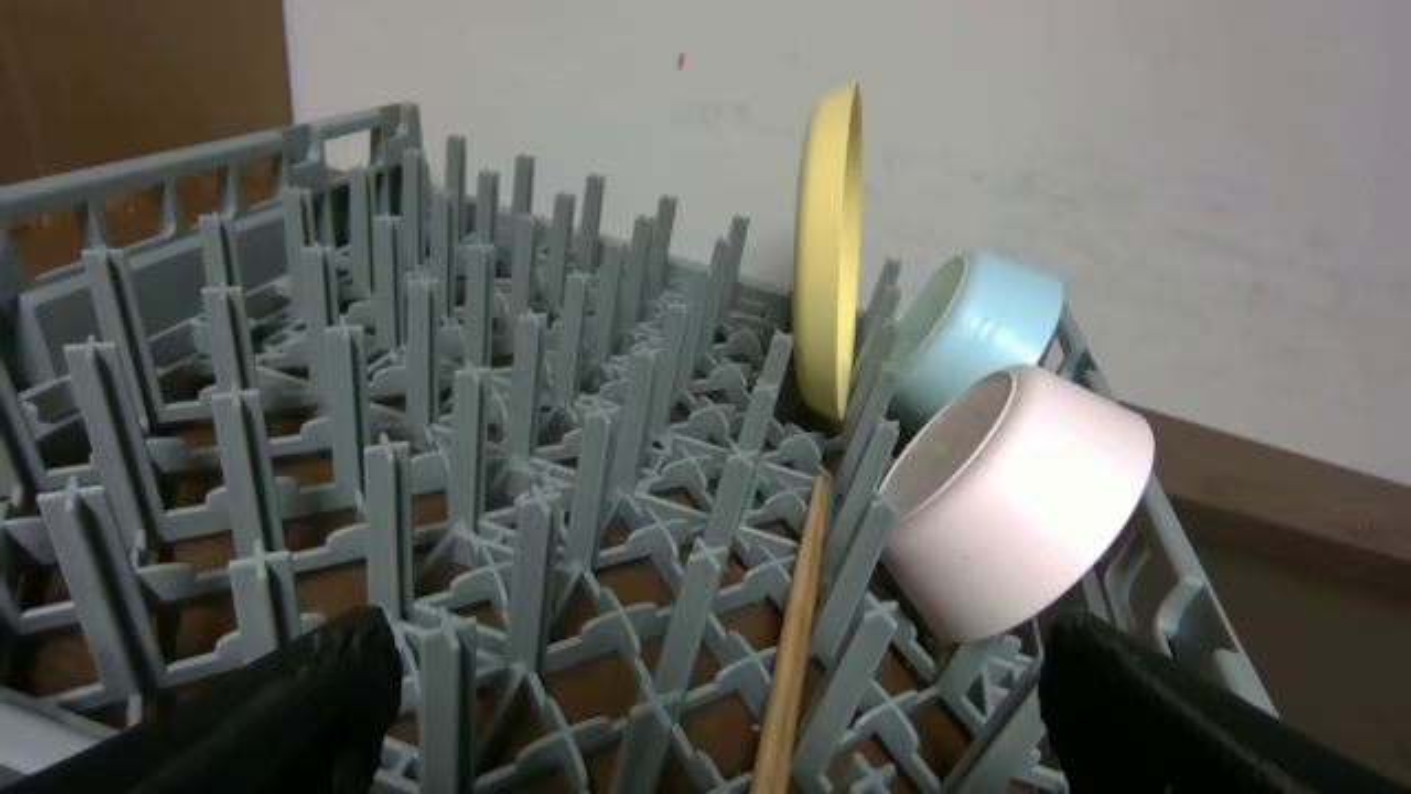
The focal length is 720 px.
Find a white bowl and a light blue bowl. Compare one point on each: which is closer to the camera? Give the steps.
White bowl: at (1017, 481), depth ≈ 24.5 cm
Light blue bowl: at (977, 327), depth ≈ 36.3 cm
Compare the depths: 24.5 < 36.3
Answer: white bowl
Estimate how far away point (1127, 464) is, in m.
0.243
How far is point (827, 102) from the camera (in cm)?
35.2
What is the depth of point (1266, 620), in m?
0.388
